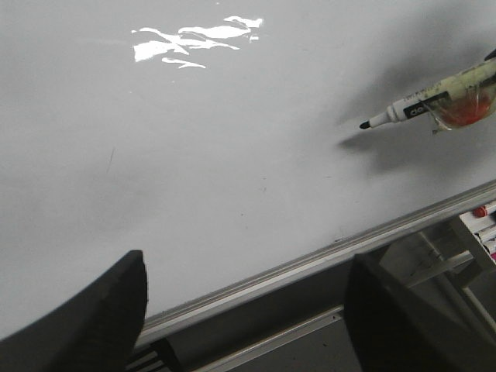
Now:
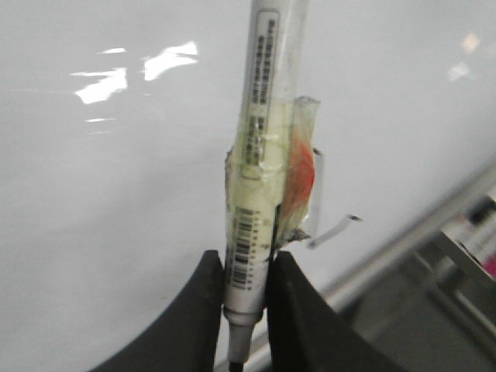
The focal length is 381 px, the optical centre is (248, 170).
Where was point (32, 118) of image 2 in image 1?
[198, 73]
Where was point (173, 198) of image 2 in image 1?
[272, 146]
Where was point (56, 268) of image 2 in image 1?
[191, 177]
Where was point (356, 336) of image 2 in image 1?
on the gripper
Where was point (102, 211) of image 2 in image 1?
[226, 145]
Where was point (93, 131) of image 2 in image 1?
[232, 88]
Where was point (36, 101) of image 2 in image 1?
[203, 61]
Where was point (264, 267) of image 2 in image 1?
moved
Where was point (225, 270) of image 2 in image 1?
on the gripper
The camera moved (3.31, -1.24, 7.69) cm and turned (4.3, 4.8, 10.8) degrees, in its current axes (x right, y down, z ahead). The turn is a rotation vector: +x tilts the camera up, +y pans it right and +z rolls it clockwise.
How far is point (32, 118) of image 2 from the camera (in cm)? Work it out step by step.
Same point in image 1: (198, 73)
Lens distortion: small
Without the rotation = (198, 73) rotated by (-4.3, -4.8, -10.8) degrees = (152, 115)
Shift in x = 152 − 32 = 120 px
Pixels from centre = 152 − 248 = -96 px
Depth = (focal length × move right − pixels from centre × move ahead) ÷ shift = (381 × 3.31 − (-96) × 7.69) ÷ 120 = (1261.11 − (-738.24)) ÷ 120 = 1999.35 ÷ 120 = 16.7 cm
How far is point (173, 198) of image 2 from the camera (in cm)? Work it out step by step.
Same point in image 1: (272, 146)
Lens distortion: small
Without the rotation = (272, 146) rotated by (-4.3, -4.8, -10.8) degrees = (238, 173)
Shift in x = 238 − 173 = 65 px
Pixels from centre = 238 − 248 = -10 px
Depth = (focal length × move right − pixels from centre × move ahead) ÷ shift = (381 × 3.31 − (-10) × 7.69) ÷ 65 = (1261.11 − (-76.9)) ÷ 65 = 1338.01 ÷ 65 = 20.6 cm
